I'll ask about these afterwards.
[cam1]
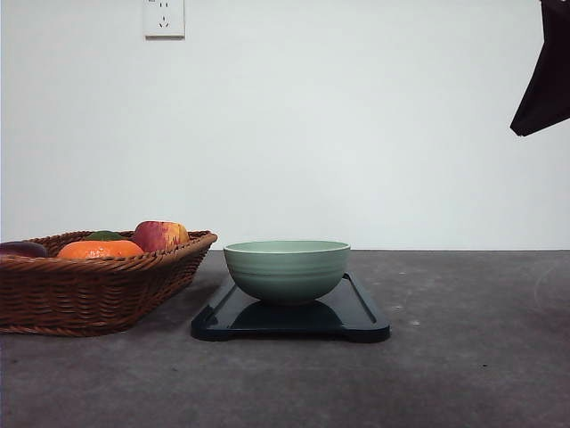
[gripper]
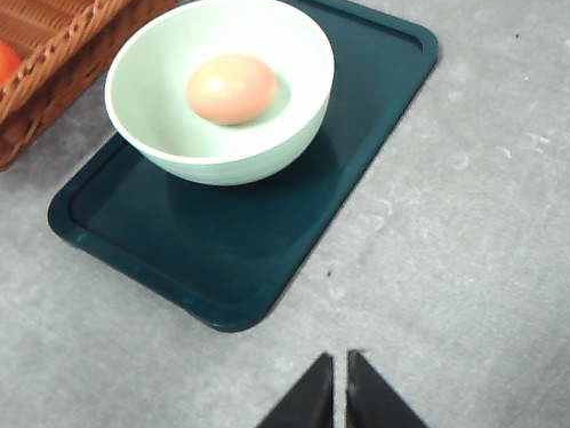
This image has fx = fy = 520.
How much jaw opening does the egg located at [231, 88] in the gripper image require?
5.8 cm
